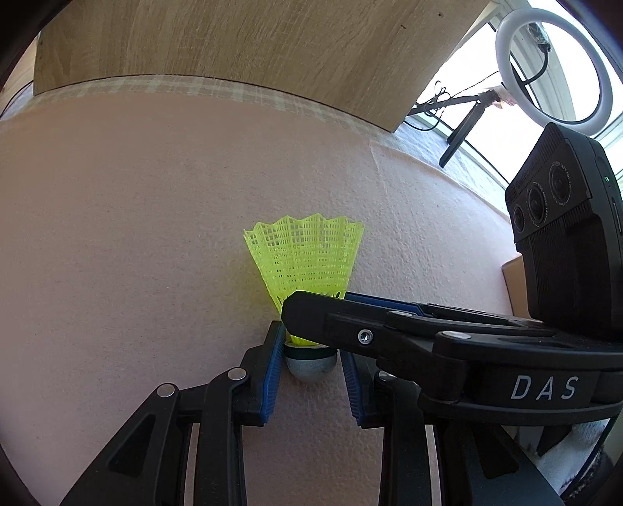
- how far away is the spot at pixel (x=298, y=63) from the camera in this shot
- 20.9 centimeters.
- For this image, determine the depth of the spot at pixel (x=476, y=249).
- 29.6 centimeters.
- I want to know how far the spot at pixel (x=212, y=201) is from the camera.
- 14.4 centimeters.
